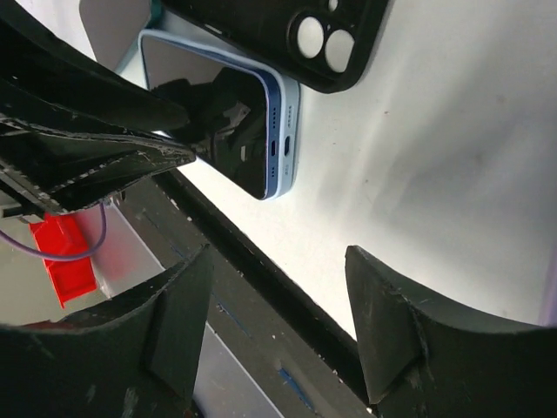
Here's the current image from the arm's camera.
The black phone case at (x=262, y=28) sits 11 cm from the gripper's fingertips.
